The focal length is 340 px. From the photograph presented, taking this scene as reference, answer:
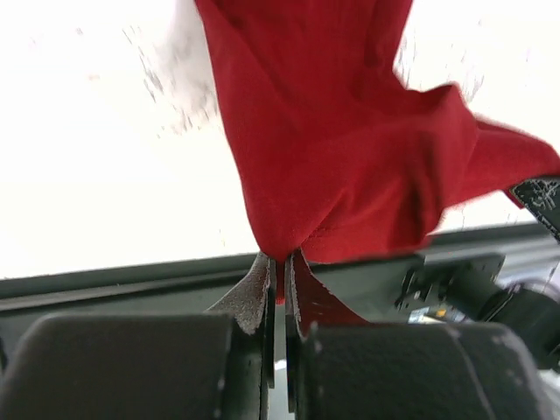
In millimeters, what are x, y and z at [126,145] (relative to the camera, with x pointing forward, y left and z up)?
(235, 109, 45)

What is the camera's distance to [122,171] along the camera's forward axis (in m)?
0.241

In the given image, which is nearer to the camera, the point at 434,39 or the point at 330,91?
the point at 330,91

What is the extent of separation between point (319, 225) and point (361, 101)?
145mm

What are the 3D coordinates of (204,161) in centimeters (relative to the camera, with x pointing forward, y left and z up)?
(26.4, 6.2, 3.8)

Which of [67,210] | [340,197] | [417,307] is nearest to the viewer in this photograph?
[340,197]

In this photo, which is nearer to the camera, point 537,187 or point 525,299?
point 537,187

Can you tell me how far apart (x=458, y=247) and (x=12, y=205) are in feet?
1.598

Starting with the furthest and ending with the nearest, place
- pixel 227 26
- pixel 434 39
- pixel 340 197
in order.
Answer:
pixel 434 39, pixel 227 26, pixel 340 197

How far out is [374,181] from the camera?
0.157m

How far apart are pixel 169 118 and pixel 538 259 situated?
2.119ft

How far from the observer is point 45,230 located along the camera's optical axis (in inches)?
9.22

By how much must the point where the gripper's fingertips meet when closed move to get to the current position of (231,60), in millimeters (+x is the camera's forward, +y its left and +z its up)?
(64, 32, 113)

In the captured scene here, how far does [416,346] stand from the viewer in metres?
0.032

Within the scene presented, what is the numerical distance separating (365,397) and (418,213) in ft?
0.498

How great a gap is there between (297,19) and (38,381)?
26.0 cm

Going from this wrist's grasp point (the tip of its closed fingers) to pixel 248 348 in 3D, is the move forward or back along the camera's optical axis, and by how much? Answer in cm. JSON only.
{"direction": "back", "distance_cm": 10.4}

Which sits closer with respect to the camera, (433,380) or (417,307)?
(433,380)

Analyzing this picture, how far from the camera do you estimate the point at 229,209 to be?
291mm

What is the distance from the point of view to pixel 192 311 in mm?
314

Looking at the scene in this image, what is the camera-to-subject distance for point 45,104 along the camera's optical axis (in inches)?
8.10

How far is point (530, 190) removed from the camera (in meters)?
0.186

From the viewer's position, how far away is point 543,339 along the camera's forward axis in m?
0.361

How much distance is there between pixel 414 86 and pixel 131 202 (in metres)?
0.271

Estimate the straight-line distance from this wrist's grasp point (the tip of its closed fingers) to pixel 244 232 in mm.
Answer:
162

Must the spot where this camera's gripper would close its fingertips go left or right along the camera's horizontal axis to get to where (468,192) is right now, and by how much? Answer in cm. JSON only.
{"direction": "right", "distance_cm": 9.9}

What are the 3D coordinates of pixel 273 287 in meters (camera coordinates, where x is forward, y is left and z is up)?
(0.098, 0.003, -0.022)
